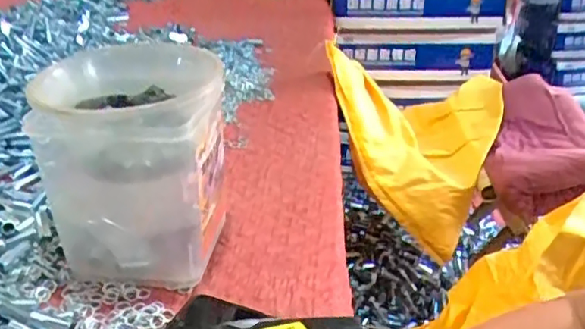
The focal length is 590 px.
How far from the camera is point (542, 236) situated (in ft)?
2.70

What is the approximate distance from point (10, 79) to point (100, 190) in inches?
16.90

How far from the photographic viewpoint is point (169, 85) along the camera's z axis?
1.922ft

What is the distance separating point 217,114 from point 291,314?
202 mm

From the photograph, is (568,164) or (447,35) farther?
(447,35)

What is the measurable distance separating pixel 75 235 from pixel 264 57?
26.12 inches

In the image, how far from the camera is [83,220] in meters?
0.54

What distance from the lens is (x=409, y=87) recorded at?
1.49 metres

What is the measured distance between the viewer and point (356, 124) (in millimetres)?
964

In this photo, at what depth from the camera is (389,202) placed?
95.4 cm

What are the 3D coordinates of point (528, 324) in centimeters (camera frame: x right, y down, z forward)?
(12.9, 8.8, 32.2)

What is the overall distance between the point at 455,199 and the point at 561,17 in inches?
57.55

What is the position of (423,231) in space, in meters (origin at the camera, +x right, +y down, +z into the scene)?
(0.216, 0.110, 0.965)

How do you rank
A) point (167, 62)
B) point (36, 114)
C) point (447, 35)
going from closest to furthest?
point (36, 114), point (167, 62), point (447, 35)

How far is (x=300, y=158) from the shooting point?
773 millimetres

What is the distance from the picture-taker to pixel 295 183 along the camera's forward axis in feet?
2.36

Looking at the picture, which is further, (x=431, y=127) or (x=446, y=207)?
(x=431, y=127)

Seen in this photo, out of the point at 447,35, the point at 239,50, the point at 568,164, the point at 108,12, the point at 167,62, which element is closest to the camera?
the point at 167,62

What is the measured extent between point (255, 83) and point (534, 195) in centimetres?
47.8

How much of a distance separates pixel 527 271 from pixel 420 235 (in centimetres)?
19.6

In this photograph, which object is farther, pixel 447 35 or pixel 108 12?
pixel 447 35

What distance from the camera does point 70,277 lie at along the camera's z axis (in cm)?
56.0

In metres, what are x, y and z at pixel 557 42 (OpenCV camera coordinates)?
(0.953, -0.441, 2.111)
